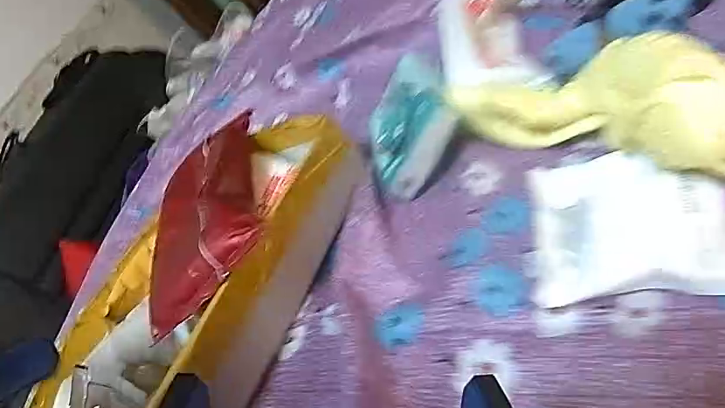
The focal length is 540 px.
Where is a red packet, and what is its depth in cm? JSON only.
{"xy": [206, 220], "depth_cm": 27.5}
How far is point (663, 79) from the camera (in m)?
0.164
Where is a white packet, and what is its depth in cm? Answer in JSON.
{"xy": [638, 230], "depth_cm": 18.1}
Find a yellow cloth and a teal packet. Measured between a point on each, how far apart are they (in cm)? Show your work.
Yellow cloth: at (691, 116), depth ≈ 15.4 cm
Teal packet: at (411, 126), depth ≈ 26.5 cm
Gap across the image ≈ 8.6 cm
Depth gap = 26.5 − 15.4 = 11.1 cm
Straight-line distance = √(gap across the image² + depth gap²) = √(8.6² + 11.1²) = 14.0 cm
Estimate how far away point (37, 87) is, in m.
1.471
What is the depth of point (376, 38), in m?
0.389
